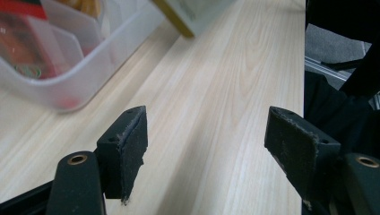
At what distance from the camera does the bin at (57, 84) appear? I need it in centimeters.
12.5 centimeters.
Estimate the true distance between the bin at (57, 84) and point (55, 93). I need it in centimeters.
1.1 centimeters.
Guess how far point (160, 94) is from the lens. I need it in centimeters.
19.2 centimeters.
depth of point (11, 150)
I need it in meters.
0.144 meters.
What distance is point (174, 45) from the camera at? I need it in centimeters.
23.5 centimeters.
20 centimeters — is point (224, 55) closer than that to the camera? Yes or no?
No.
